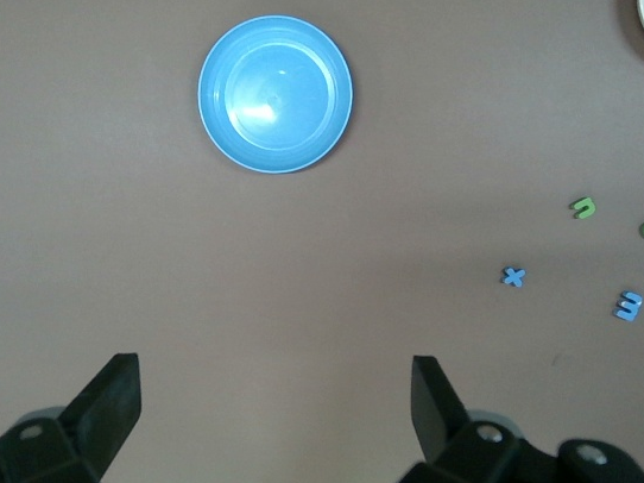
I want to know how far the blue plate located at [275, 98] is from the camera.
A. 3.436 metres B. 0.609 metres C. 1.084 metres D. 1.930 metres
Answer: B
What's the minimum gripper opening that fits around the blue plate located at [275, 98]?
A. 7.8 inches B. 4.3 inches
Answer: A
